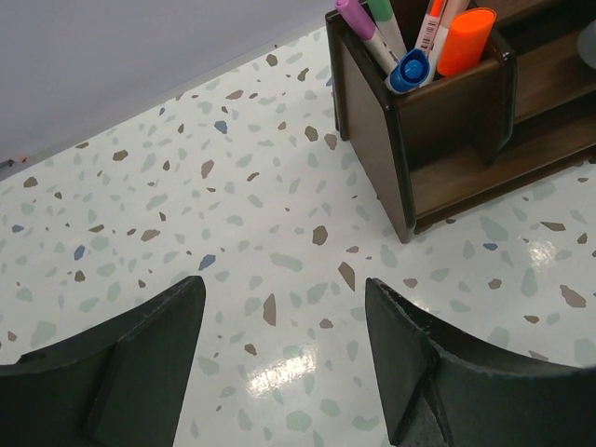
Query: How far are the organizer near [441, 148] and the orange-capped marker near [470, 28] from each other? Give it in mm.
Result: 102 mm
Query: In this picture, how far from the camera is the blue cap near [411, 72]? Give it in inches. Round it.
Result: 7 in
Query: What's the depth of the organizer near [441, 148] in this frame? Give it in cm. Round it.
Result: 29 cm
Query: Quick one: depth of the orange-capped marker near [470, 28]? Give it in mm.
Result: 199 mm
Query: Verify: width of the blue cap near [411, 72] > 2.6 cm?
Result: no
